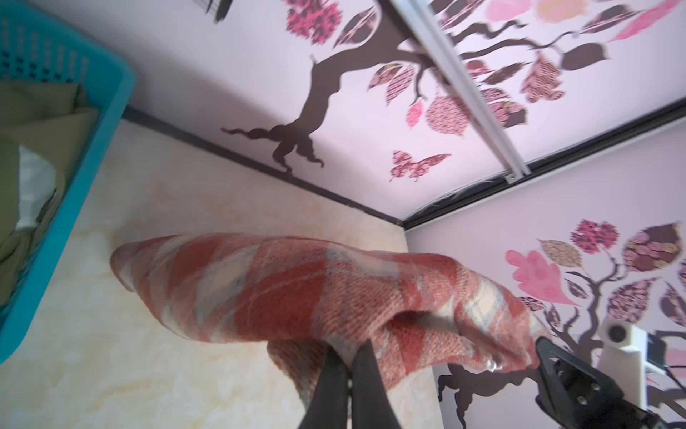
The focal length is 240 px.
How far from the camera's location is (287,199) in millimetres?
573

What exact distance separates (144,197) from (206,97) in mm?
192

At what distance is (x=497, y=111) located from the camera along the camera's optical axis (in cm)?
52.4

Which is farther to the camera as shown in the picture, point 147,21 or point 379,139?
point 379,139

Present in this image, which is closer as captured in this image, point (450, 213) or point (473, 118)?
point (473, 118)

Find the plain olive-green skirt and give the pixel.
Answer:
(44, 112)

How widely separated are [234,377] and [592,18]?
30.20 inches

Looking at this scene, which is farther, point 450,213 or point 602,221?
point 450,213

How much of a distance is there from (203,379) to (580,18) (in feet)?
2.508

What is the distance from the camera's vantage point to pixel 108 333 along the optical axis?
29.4cm

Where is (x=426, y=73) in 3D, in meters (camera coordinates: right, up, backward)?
(0.151, 0.231, -0.444)

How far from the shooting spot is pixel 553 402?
28.3 centimetres

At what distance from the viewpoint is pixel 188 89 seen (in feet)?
1.361

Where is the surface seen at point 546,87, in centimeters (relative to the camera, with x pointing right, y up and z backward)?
(40.4, 22.6, -48.0)

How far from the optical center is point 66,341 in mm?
271

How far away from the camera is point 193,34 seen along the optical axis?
1.141ft

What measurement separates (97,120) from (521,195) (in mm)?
961

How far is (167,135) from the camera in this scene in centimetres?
43.2
